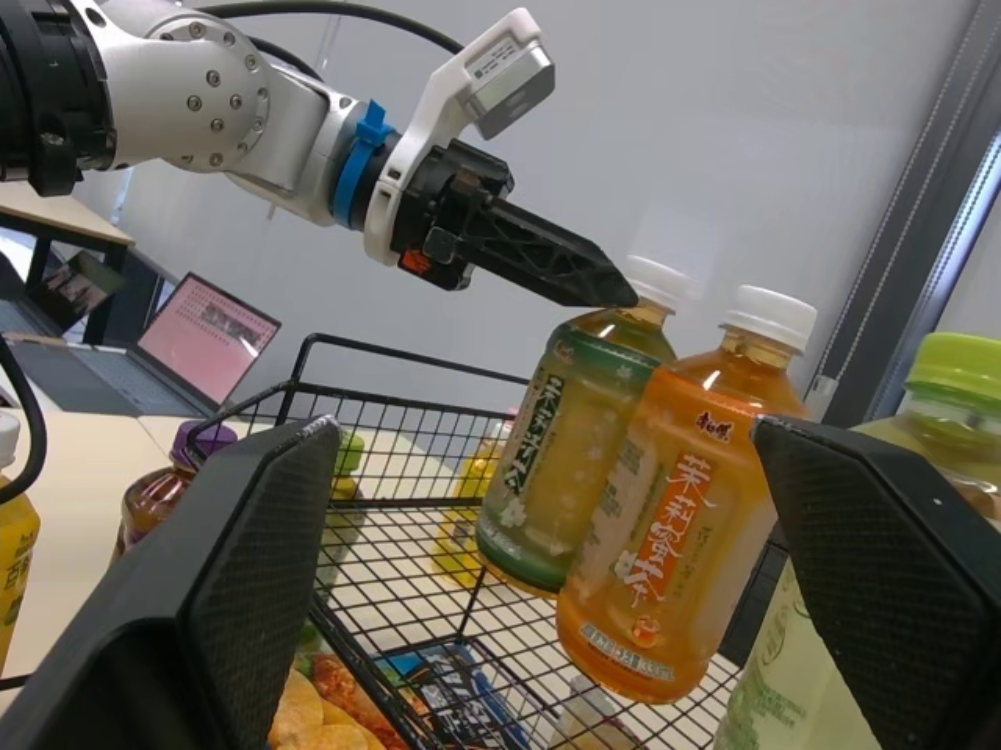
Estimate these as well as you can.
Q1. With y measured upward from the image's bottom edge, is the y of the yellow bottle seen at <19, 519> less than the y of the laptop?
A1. yes

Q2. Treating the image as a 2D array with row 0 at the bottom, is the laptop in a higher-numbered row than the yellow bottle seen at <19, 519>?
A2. yes

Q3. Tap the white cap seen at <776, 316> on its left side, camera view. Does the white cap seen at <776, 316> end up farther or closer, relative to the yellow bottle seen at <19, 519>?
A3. farther

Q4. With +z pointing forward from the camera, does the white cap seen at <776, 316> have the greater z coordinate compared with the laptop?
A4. no

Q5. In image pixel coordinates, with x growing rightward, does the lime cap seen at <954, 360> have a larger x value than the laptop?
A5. yes

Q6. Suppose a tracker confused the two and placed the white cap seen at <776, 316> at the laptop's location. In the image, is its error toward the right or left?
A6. left

